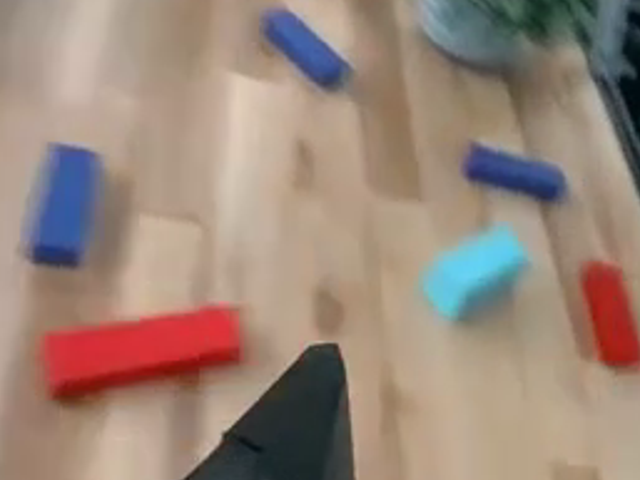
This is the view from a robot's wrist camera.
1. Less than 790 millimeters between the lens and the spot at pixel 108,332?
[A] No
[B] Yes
[B]
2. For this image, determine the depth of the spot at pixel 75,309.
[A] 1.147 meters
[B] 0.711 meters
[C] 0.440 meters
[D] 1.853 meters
[C]
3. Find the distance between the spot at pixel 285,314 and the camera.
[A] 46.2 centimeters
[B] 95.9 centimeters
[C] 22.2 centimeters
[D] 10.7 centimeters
[A]
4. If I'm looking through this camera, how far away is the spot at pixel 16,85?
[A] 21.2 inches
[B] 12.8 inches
[A]
